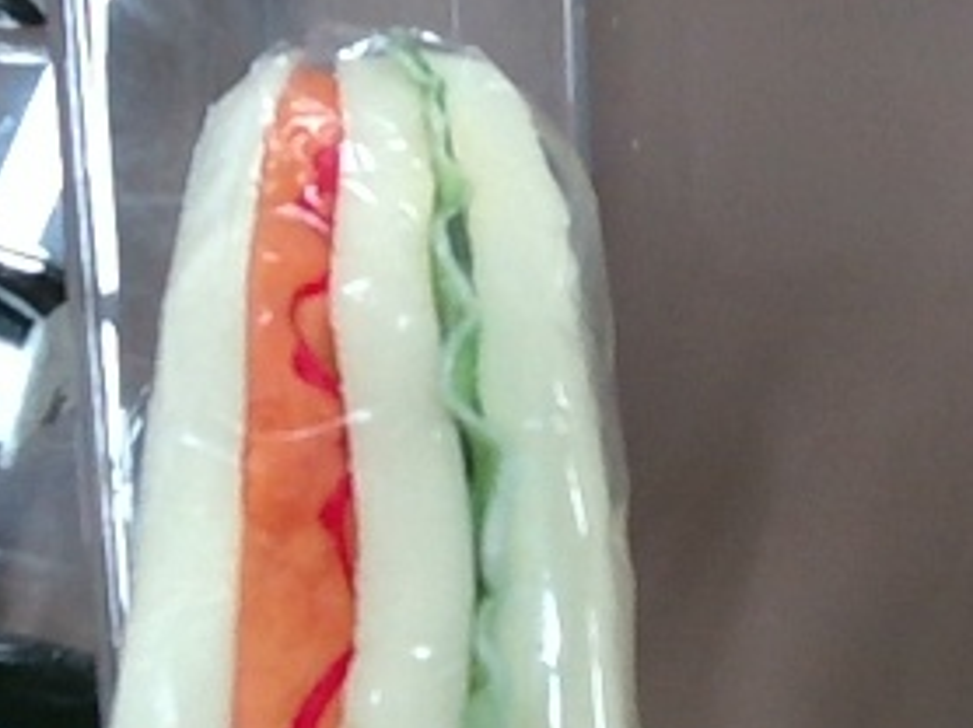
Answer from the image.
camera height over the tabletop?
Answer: 13.8 inches
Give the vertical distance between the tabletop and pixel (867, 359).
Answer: 0.0 inches
